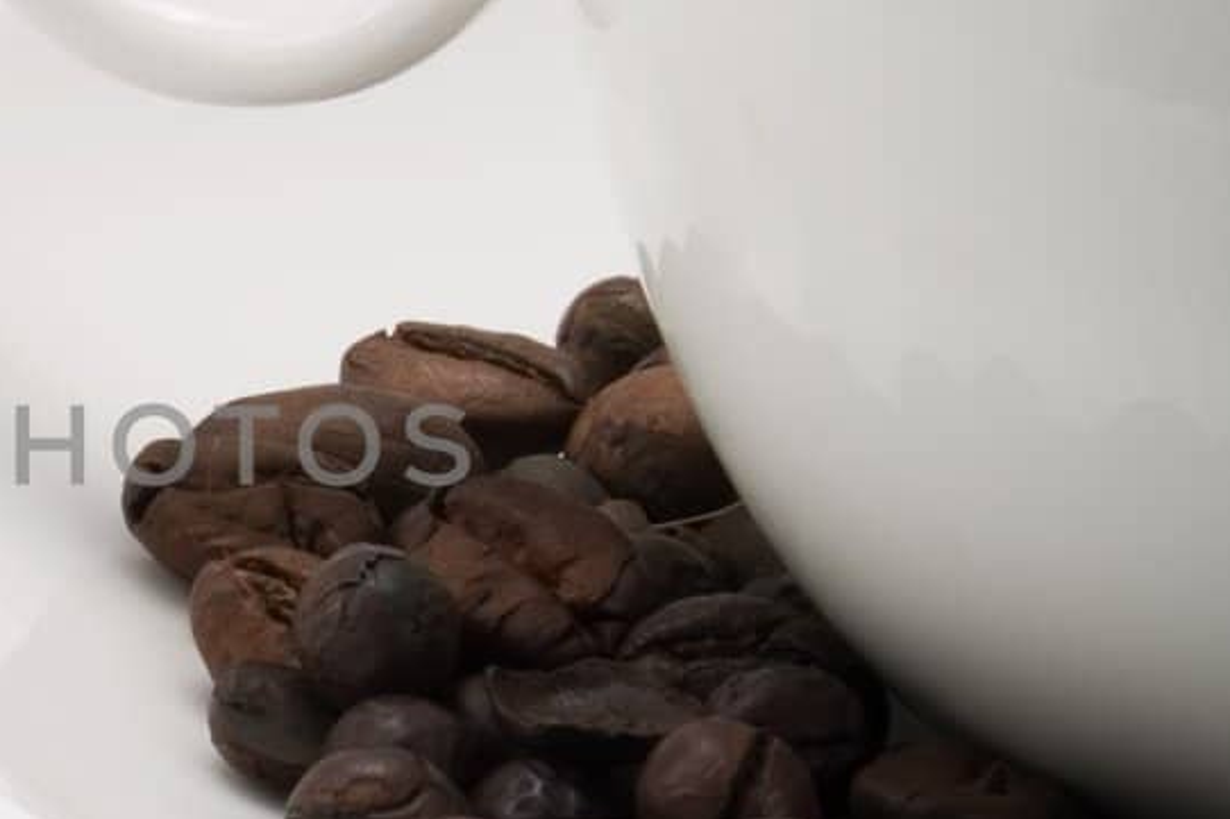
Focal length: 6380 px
At what distance from the camera does the roasted coffee bean near (x=312, y=443) appear? No need to be exact. Write numbers in words.
=> twenty-eight centimetres
Whats the length of the roasted coffee bean near (x=312, y=443)
No need to be exact. Write numbers in words.
=> one centimetre
